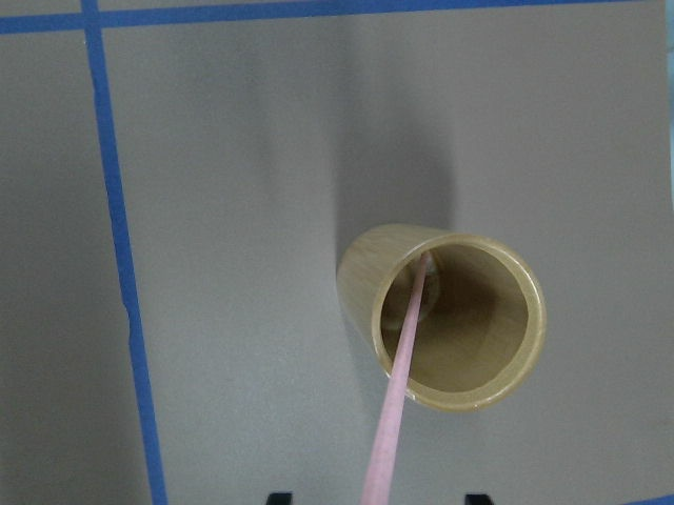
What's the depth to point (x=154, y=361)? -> 32.5 cm
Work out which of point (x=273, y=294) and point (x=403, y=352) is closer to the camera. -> point (x=403, y=352)
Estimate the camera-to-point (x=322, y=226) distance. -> 33.2 cm
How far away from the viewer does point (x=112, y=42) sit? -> 30.4 cm
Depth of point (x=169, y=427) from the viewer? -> 33.0 cm
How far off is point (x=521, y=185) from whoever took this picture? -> 34.8 cm
